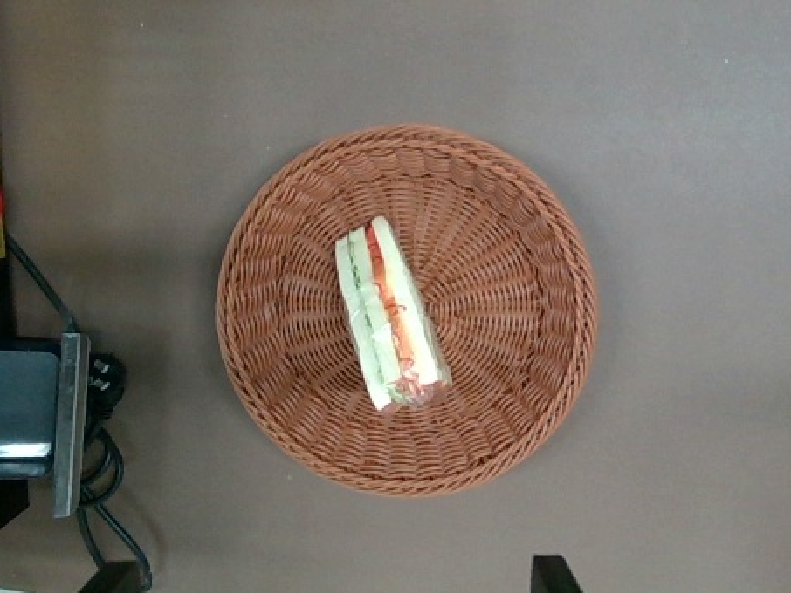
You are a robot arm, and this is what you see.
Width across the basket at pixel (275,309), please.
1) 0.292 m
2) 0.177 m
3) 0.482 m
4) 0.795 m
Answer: 1) 0.292 m
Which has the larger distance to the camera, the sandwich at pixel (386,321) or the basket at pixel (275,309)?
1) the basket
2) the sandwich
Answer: 1) the basket
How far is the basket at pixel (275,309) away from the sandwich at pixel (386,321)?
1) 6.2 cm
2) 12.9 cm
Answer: 2) 12.9 cm
